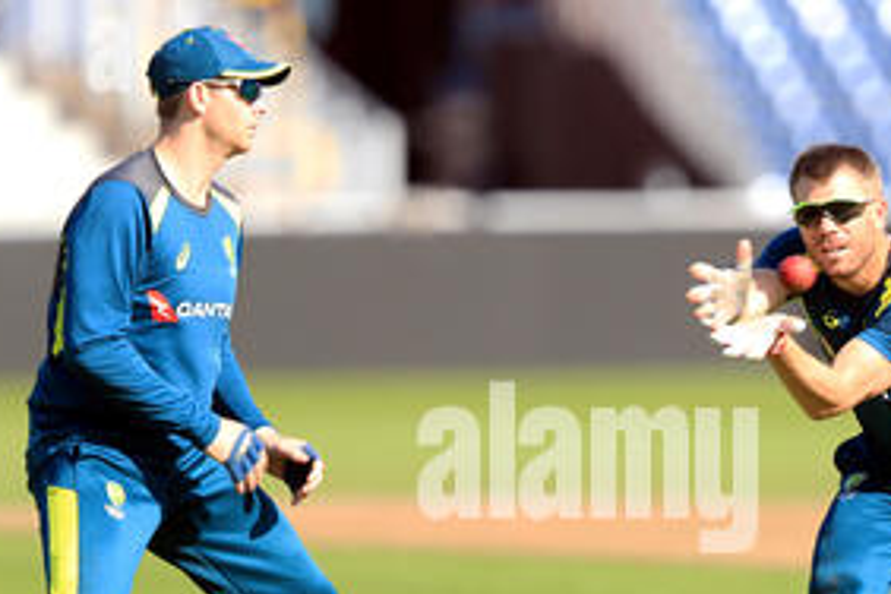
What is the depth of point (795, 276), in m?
17.719
